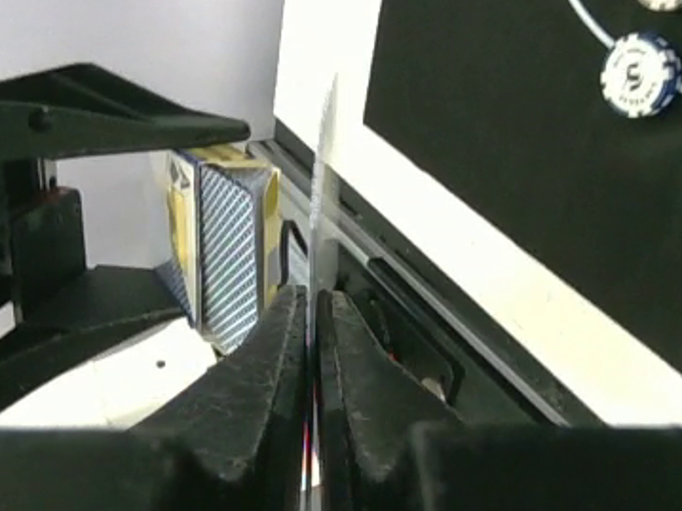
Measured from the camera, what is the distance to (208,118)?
11.56 inches

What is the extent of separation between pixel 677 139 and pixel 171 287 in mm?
245

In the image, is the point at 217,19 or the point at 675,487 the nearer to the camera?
the point at 675,487

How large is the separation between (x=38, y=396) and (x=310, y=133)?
0.329 meters

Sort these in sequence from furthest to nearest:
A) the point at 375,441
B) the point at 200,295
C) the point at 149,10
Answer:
the point at 149,10
the point at 200,295
the point at 375,441

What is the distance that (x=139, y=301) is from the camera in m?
0.310

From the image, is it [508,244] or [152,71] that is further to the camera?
[152,71]

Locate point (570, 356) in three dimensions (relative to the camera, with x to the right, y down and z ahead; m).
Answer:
(0.134, 0.058, 0.442)

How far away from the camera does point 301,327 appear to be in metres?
0.125

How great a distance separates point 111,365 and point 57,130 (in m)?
0.296

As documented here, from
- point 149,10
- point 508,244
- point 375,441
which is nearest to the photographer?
point 375,441

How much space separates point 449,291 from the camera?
54.0 centimetres

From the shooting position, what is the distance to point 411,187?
0.560m

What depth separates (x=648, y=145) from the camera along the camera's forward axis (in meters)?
0.371

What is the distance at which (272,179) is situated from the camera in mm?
237

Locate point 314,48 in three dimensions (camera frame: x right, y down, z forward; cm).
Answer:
(-2.4, -18.5, 65.9)

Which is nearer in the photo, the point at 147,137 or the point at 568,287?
the point at 147,137

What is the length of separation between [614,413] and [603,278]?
0.075m

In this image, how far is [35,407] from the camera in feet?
1.663

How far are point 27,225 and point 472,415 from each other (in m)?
0.349

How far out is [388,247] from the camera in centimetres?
60.2

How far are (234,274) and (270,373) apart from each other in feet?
0.475

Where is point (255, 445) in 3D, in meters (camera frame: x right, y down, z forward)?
(-0.008, 0.018, 0.072)
